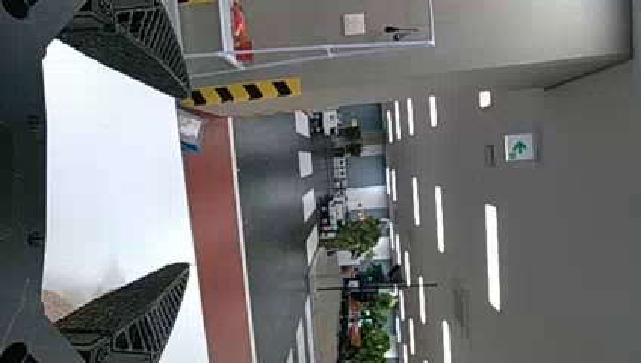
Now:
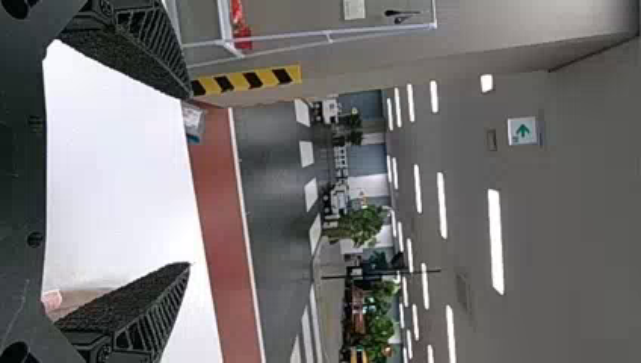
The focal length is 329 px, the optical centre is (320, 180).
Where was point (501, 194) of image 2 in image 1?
[498, 209]
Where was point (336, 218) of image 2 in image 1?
[334, 229]
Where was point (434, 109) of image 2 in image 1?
[433, 123]
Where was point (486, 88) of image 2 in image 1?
[484, 104]
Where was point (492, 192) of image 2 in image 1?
[489, 207]
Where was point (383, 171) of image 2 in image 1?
[382, 183]
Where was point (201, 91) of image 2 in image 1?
[202, 101]
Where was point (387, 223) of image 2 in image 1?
[385, 235]
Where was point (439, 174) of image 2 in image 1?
[437, 188]
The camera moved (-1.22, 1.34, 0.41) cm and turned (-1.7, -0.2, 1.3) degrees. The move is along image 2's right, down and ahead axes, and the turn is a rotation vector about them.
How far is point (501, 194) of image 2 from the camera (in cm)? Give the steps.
Same point in image 1: (498, 209)
Lens distortion: small
Corrected for the turn = (498, 209) rotated by (1.7, 0.2, -1.3) degrees = (500, 195)
Parallax in x = 500 - 501 = -1 px, too small to triangulate
Estimated depth ≈ 374.7 cm
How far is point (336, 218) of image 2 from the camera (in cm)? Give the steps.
Same point in image 1: (334, 229)
Lens distortion: small
Corrected for the turn = (334, 229) rotated by (1.7, 0.2, -1.3) degrees = (336, 219)
Parallax in y = 219 - 218 = 1 px, too small to triangulate
Estimated depth ≈ 944.2 cm
